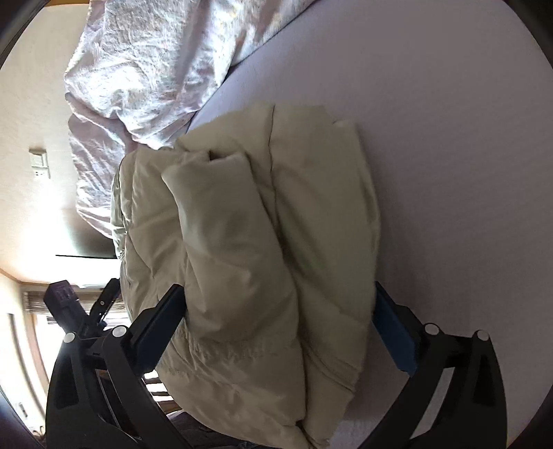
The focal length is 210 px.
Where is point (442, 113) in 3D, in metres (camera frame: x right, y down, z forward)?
(0.097, -0.065, 0.082)

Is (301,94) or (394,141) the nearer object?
(394,141)

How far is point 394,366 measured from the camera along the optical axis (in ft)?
0.307

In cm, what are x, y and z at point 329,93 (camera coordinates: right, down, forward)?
(4.2, -10.4, 14.1)

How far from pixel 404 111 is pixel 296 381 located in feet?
0.545

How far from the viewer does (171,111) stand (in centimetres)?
30.5

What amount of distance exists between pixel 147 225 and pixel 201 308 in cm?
7.3

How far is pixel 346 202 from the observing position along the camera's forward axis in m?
0.100

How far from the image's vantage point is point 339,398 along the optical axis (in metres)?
0.087

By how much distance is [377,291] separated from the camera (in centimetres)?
9.4

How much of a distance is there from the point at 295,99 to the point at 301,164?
0.342 feet

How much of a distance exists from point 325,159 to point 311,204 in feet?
0.083

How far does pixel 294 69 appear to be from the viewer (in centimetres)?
16.9

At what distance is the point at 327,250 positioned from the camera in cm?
9.6

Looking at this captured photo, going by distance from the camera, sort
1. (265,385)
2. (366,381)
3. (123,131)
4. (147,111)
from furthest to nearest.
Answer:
1. (123,131)
2. (147,111)
3. (366,381)
4. (265,385)

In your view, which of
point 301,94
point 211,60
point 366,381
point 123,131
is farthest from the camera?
point 123,131

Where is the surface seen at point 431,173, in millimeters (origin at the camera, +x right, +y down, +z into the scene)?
(85, -28, 92)

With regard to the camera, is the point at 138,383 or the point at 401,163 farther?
the point at 401,163

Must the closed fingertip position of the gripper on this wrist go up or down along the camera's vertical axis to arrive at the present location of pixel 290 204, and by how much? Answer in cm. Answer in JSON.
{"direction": "up", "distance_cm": 4.7}

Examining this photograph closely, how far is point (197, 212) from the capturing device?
0.295 feet

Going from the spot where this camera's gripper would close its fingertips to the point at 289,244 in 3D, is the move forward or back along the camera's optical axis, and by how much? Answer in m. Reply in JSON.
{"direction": "back", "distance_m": 0.025}

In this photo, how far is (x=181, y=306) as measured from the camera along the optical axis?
3.73 inches

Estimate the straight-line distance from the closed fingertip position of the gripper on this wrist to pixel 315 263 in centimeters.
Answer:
4.1

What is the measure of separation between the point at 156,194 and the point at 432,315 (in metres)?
0.178

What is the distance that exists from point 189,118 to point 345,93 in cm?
31.6

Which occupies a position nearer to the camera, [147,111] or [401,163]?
[401,163]

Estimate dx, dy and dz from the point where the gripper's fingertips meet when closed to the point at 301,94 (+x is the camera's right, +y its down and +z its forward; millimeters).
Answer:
(21, -152, 32)
